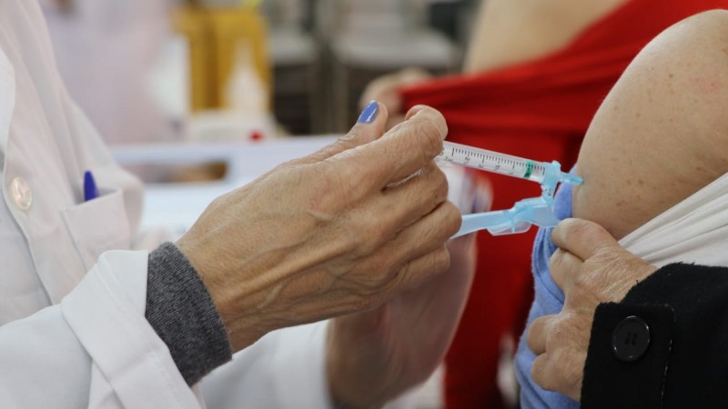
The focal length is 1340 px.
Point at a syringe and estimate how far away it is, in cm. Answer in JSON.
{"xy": [499, 163], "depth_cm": 50.2}
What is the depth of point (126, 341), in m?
0.446
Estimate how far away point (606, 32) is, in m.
0.642
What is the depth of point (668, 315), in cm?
41.3
